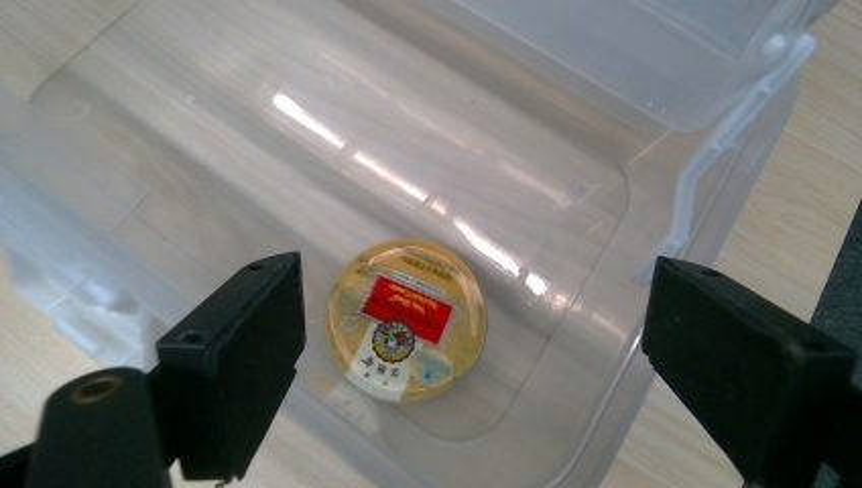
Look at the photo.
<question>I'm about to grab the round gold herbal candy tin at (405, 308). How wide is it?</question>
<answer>2.7 inches</answer>
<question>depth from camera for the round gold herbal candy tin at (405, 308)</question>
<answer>7.5 inches</answer>
